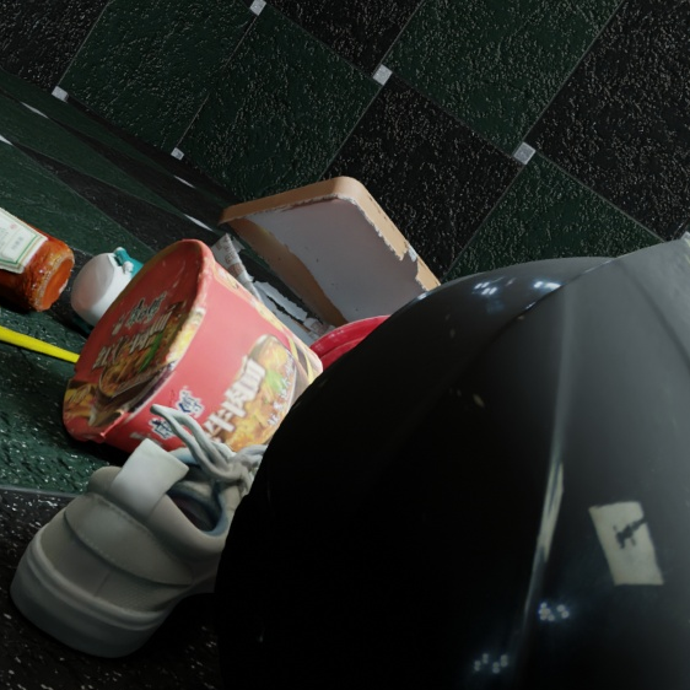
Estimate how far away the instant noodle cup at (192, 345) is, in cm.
69.3
